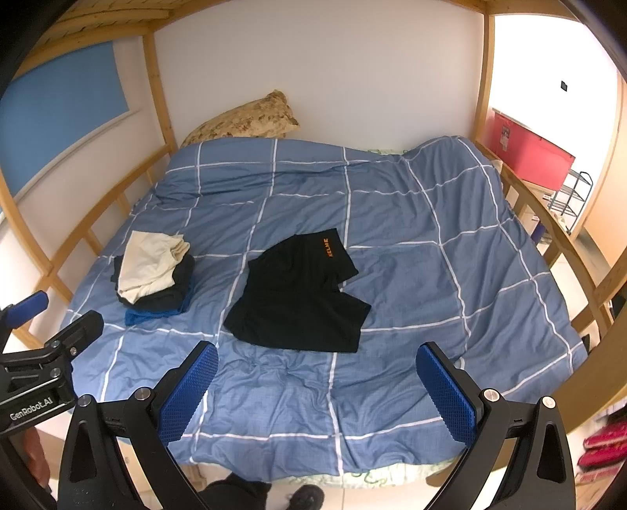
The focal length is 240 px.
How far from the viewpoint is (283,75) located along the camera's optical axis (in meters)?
0.955

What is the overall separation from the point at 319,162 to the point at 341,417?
98.9 cm

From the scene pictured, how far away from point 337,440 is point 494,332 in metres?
0.452

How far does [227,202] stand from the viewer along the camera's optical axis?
909mm

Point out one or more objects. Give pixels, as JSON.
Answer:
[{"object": "red box", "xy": [529, 157]}]

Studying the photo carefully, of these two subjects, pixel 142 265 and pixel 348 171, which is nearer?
pixel 142 265

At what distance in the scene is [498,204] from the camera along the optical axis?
29.76 inches

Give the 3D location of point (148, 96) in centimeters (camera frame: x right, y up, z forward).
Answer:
(-105.1, 108.1, 93.4)

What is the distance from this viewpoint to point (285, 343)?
1.765 feet

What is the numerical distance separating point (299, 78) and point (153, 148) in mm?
991

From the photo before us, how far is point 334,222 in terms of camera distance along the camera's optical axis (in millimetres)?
801

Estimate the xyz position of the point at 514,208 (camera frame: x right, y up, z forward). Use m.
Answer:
(0.866, 0.263, 0.762)

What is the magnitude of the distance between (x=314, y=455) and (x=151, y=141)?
1.731 metres

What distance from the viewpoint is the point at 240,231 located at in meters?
0.787

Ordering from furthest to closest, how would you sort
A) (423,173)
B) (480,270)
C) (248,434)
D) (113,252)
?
1. (423,173)
2. (113,252)
3. (480,270)
4. (248,434)

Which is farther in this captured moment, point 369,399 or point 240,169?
point 240,169

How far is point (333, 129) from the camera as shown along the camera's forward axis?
116.7 cm

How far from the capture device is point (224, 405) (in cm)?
42.7
